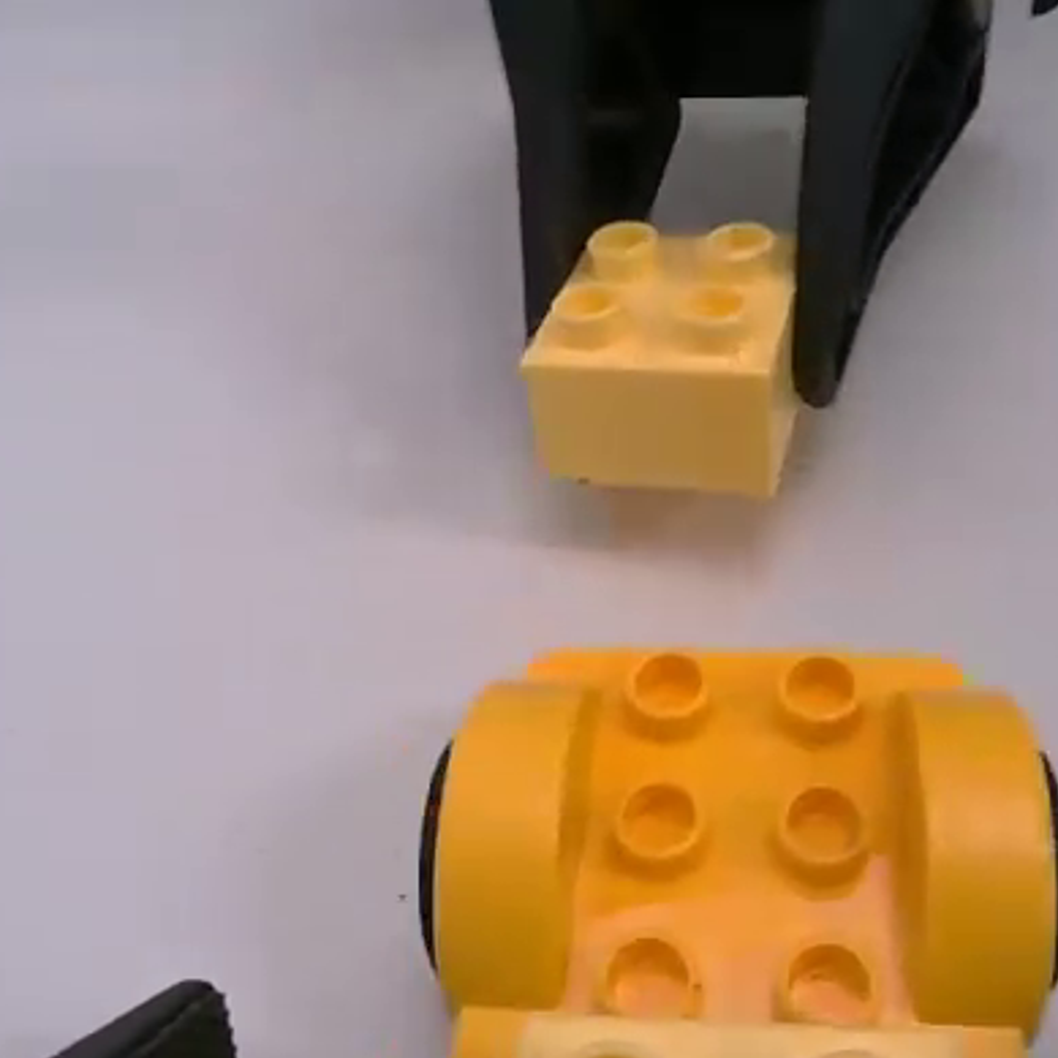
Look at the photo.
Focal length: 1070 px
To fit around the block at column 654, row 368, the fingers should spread 34 millimeters.
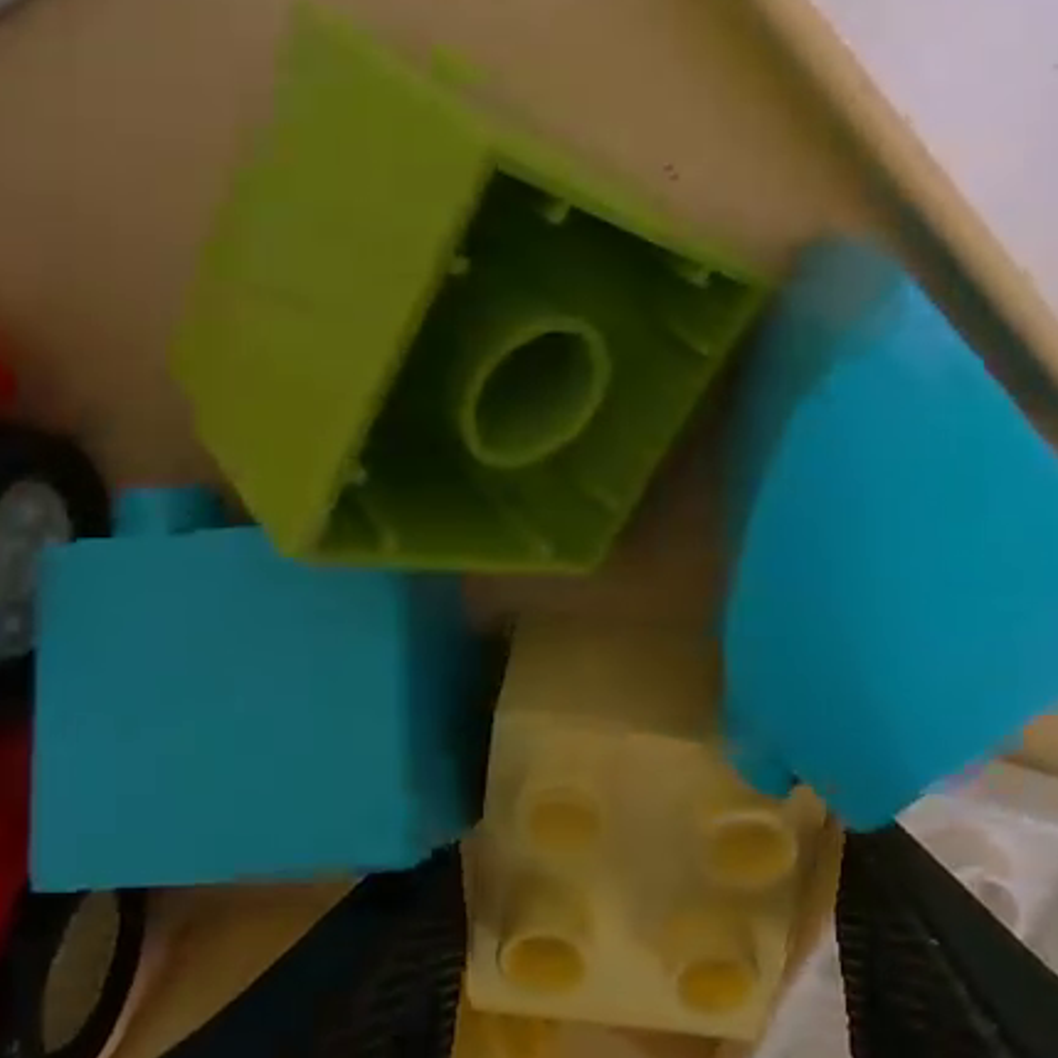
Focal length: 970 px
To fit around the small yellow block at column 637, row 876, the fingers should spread 30 millimeters.
